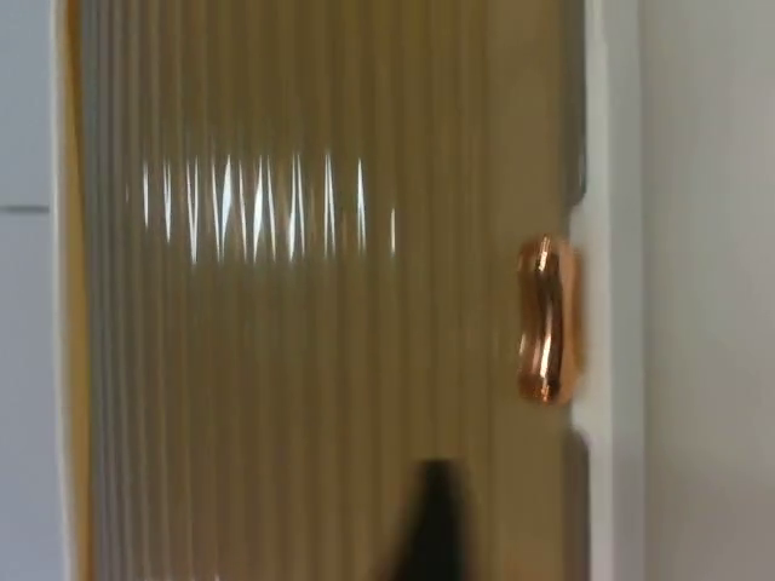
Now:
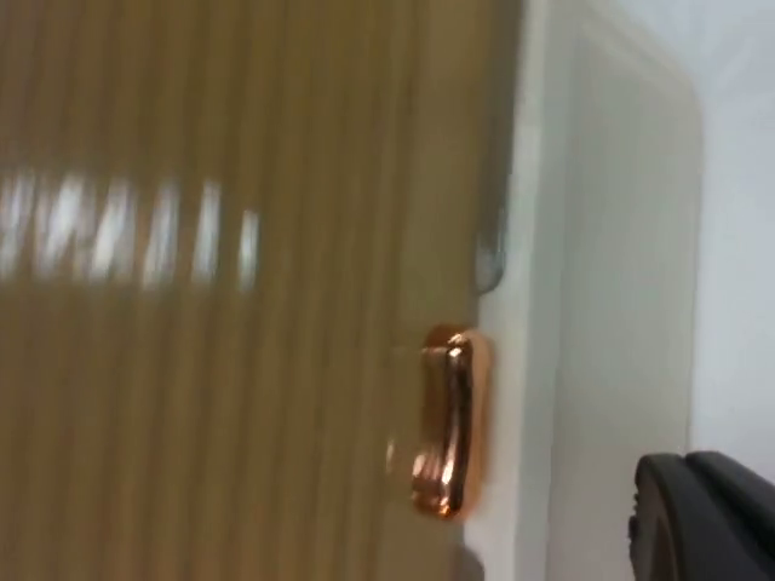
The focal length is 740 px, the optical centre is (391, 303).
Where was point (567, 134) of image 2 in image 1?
[650, 56]
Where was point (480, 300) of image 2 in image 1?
[570, 216]
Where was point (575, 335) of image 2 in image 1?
[678, 240]
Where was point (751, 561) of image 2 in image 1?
on the gripper
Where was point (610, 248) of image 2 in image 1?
[715, 156]
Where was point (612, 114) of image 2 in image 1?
[703, 29]
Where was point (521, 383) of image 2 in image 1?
[609, 280]
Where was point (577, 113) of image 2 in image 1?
[660, 34]
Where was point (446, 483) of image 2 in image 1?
[544, 366]
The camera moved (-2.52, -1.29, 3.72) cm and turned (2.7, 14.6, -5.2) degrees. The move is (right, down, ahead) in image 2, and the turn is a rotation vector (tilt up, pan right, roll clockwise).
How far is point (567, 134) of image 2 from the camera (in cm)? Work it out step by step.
Match in image 1: (650, 56)
Lens distortion: small
With the camera's turn undone = (650, 56) rotated by (-2.7, -14.6, 5.2) degrees = (468, 121)
Disparity in x = 468 - 567 = -99 px
Pixels from centre = 468 - 391 = 77 px
Depth = (focal length * move right - pixels from centre * move ahead) / disparity = (740 * (-2.52) - 77 * 3.72) / (-99) = (-1864.8 - 286.44) / (-99) = -2151.24 / (-99) = 21.7 cm
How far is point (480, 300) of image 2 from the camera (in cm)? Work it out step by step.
Match in image 1: (570, 216)
Lens distortion: small
With the camera's turn undone = (570, 216) rotated by (-2.7, -14.6, 5.2) degrees = (383, 261)
Disparity in x = 383 - 480 = -97 px
Pixels from centre = 383 - 391 = -8 px
Depth = (focal length * move right - pixels from centre * move ahead) / disparity = (740 * (-2.52) - (-8) * 3.72) / (-97) = (-1864.8 - (-29.76)) / (-97) = -1835.04 / (-97) = 18.9 cm
